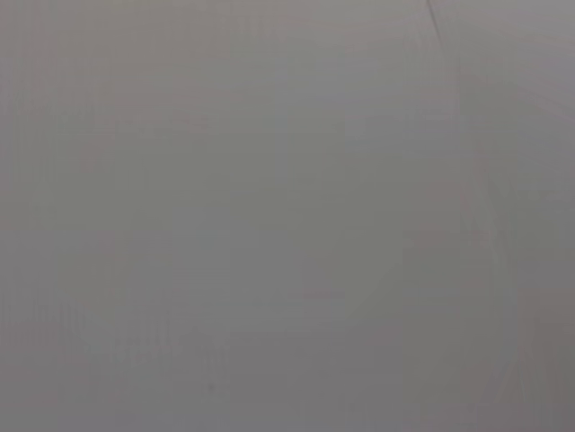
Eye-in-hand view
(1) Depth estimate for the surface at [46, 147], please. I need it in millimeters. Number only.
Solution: 170
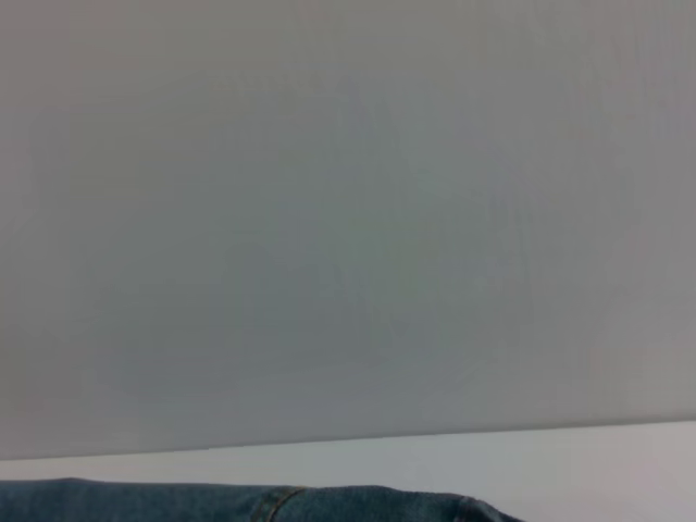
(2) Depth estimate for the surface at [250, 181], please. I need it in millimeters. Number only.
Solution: 335
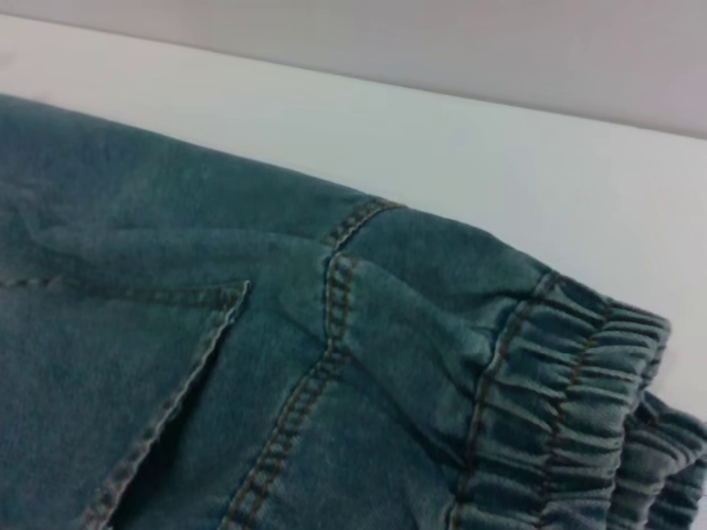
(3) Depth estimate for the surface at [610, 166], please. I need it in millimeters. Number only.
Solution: 314
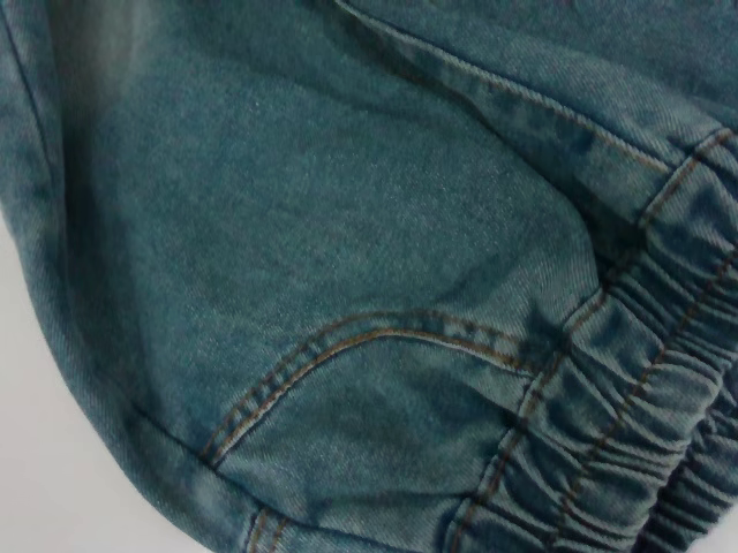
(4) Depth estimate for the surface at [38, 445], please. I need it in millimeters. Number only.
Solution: 257
